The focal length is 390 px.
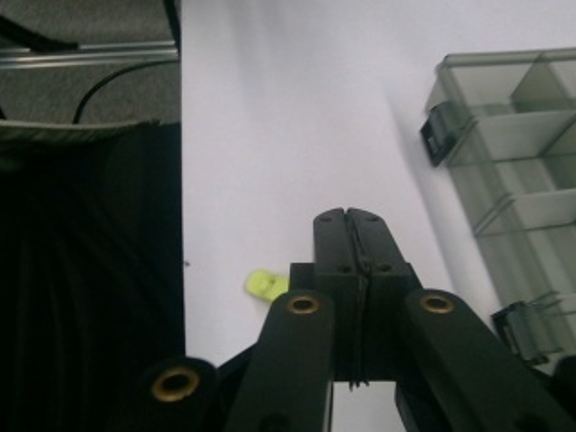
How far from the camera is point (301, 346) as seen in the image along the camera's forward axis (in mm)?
60

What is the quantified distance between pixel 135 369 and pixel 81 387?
38 mm

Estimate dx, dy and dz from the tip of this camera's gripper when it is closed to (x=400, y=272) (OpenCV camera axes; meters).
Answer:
(0.006, 0.004, -0.037)

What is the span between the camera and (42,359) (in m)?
0.225

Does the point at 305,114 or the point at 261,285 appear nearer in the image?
the point at 261,285

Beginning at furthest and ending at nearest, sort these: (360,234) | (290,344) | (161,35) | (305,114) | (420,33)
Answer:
(161,35) → (420,33) → (305,114) → (360,234) → (290,344)

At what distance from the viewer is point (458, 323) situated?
0.205 feet

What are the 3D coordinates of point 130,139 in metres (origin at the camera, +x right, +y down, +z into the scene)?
(-0.146, -0.071, 0.372)

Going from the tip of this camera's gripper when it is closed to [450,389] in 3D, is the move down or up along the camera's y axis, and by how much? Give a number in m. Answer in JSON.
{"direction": "down", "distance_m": 0.017}

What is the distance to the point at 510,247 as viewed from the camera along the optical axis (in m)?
0.176

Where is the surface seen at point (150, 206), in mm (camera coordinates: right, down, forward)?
(-115, -8, 336)

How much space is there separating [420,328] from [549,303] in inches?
4.93

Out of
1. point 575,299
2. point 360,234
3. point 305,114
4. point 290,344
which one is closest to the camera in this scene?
point 290,344

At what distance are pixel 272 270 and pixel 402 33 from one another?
214 millimetres

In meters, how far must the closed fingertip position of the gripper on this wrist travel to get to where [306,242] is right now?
0.099

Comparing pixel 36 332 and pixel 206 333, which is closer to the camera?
pixel 206 333

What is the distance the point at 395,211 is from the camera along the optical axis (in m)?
0.219

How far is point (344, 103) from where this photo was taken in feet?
0.844

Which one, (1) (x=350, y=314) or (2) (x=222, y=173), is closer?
(1) (x=350, y=314)

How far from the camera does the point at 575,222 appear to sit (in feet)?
0.690

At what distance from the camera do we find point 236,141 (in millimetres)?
241

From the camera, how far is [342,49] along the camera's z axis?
0.283 metres

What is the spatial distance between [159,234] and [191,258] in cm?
13.6

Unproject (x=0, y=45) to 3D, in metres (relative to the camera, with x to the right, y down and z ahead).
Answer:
(-0.849, -0.505, 1.204)

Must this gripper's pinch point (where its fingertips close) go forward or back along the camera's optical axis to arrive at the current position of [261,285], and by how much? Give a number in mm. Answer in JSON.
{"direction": "forward", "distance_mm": 81}

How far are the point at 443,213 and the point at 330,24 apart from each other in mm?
174

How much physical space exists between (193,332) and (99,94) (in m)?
1.134
